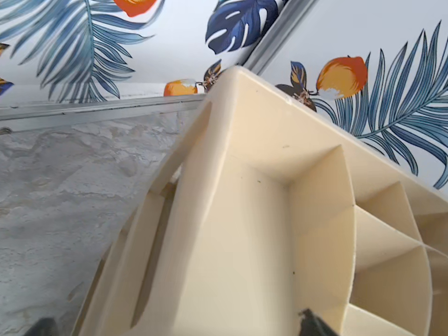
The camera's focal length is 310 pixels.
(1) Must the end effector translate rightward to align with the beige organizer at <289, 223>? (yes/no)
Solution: Yes.
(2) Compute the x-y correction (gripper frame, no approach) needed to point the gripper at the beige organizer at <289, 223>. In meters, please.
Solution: Right: 0.076 meters / down: 0.049 meters.
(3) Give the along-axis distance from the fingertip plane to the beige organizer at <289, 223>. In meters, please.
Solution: Around 0.114 meters.
